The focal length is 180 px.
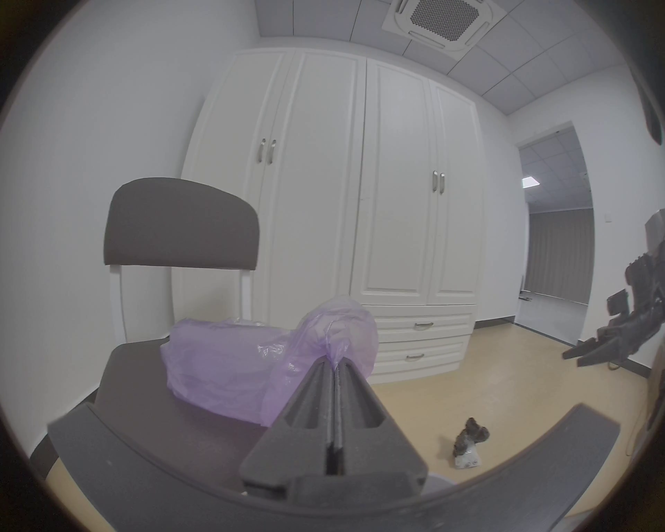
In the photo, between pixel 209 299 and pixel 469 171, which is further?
pixel 469 171

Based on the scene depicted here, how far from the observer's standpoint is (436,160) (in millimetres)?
737

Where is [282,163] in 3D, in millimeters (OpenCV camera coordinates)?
(-204, -418, 653)

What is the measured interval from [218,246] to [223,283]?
34.0 centimetres

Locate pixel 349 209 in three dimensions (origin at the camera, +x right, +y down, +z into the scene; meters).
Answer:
(0.069, -0.232, 0.709)

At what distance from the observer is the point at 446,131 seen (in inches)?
28.66

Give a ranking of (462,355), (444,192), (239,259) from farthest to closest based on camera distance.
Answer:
(462,355) > (444,192) > (239,259)

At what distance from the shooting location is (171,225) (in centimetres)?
30.6

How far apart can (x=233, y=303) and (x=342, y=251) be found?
0.502 metres

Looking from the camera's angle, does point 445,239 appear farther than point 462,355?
No

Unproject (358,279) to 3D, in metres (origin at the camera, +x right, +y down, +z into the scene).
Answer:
(0.109, 0.054, 0.744)

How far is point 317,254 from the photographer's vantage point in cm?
71.1

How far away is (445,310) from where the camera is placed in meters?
0.821

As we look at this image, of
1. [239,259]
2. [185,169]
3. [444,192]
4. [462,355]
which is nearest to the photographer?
[239,259]

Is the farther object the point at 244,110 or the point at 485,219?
the point at 485,219

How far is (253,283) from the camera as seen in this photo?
68.2 cm

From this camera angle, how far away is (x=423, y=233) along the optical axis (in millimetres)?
766

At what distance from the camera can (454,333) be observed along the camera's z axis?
0.845 metres

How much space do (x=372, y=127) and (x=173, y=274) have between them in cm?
110.6

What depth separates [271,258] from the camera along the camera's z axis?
0.688 m

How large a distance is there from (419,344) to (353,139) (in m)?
1.027

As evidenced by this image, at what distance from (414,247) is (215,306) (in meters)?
0.911

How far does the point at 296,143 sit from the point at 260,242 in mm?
437
